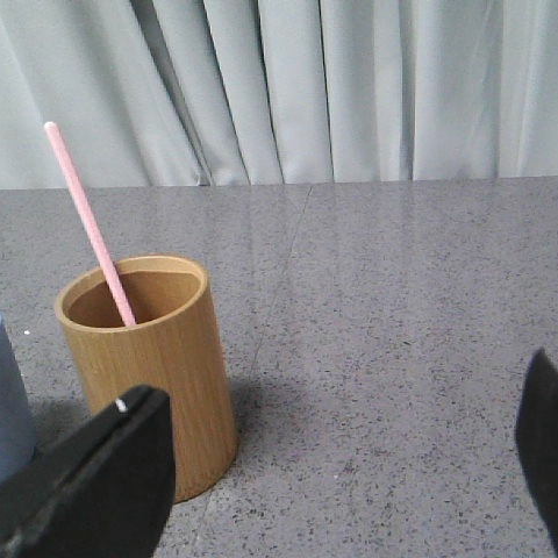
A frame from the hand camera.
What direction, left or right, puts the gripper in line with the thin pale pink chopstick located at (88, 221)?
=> Left, no doubt.
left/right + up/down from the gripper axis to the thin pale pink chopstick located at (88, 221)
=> You'd move 14.8 cm to the left and 2.5 cm down.
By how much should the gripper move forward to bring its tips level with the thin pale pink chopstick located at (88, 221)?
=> Looks like 23.2 cm.
